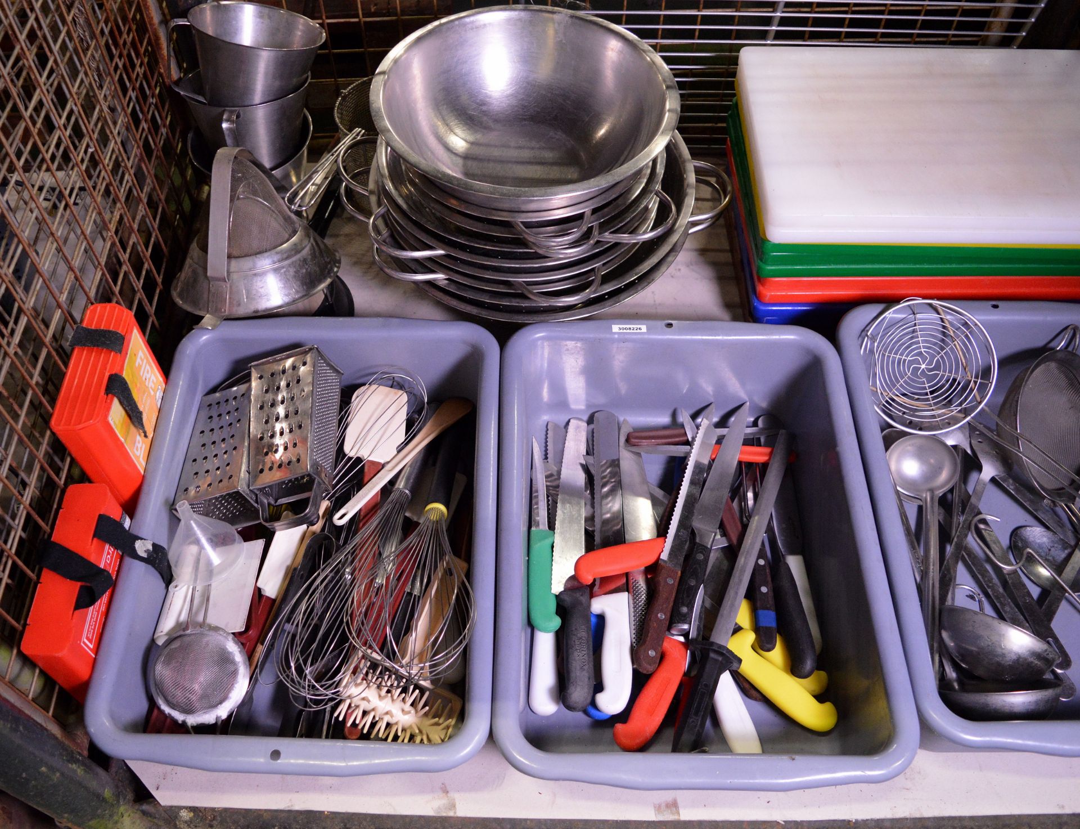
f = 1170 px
Do you know how wide the wire whisk at (418, 594) is?
(1) 0.2ft (2) 0.4ft
(2) 0.4ft
Quick check: width of the grey plastic tub at (826, 525)?
(1) 1.3ft (2) 2.9ft (3) 1.9ft
(1) 1.3ft
Calculate the distance from the grey plastic tub at (826, 525) to the metal ladle at (927, 484).
(1) 0.4ft (2) 0.3ft (3) 0.2ft (4) 0.1ft
(1) 0.4ft
depth from camera for the wire whisk at (418, 594)
(1) 3.8ft (2) 6.4ft
(1) 3.8ft
